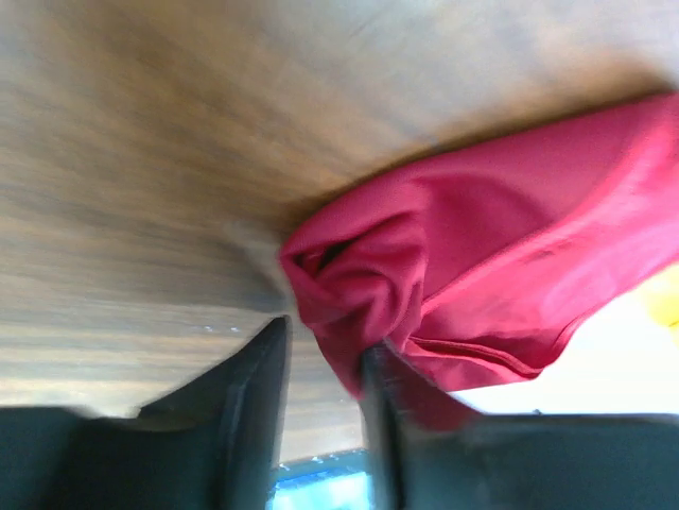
The bright red cloth napkin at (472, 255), left or right of the fingertips, and how much? Roughly is fine. Answer in a sentence. -> Lining my fingers up with the bright red cloth napkin takes a sideways move of 54 millimetres right.
how far ahead of the gripper tips is the bright red cloth napkin along its axis
Roughly is fine. Answer in a sentence. -> For the fingertips to be even with the bright red cloth napkin, the arm must advance 20 millimetres.
